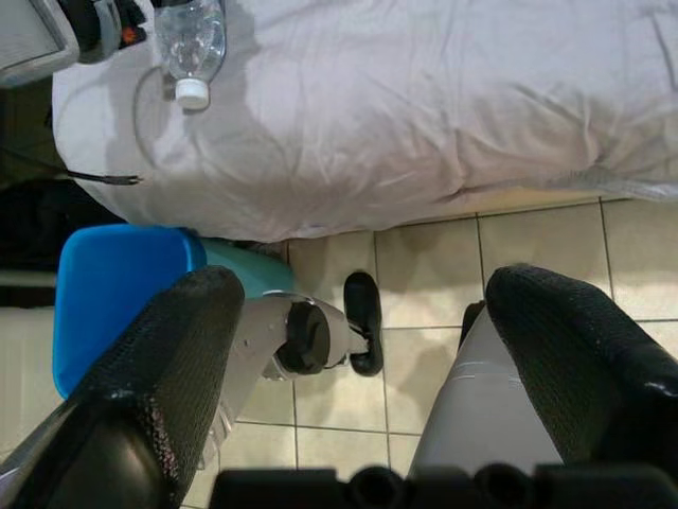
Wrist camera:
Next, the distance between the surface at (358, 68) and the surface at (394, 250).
47.9cm
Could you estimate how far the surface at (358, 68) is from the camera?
31.5cm
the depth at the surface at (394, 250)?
76.7cm
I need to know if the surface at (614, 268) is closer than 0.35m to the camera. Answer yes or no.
No
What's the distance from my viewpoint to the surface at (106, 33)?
28.5cm
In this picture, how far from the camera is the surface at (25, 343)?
93.2cm
